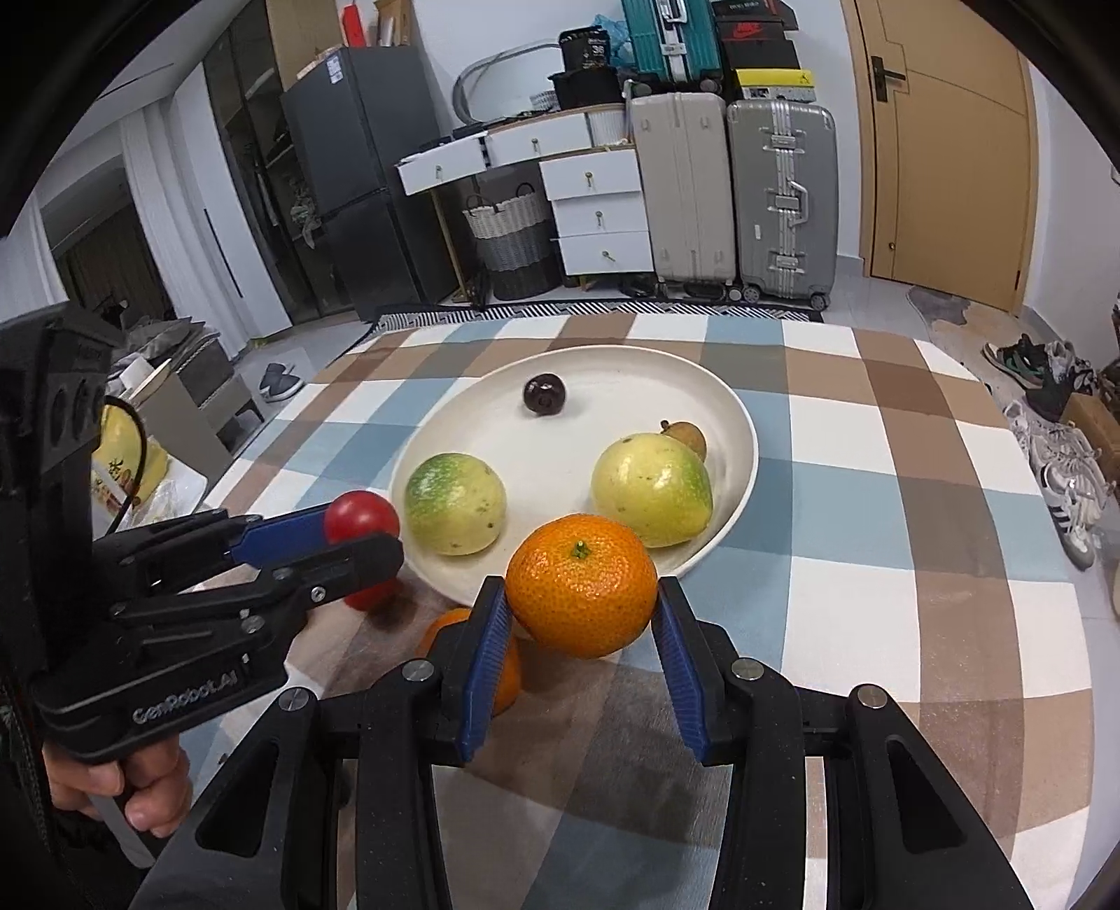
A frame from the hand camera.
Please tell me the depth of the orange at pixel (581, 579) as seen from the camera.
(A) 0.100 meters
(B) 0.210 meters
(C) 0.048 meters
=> A
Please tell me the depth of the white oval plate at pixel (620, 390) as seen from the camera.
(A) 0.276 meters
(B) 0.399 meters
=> A
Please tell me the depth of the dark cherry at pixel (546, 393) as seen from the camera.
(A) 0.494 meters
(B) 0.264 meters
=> B
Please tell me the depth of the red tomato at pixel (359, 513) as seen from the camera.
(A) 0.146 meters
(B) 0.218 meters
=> A
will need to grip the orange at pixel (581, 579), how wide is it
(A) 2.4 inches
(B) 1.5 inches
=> B
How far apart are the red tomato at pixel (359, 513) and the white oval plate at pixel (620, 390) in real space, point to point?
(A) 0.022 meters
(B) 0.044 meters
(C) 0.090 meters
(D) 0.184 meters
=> D
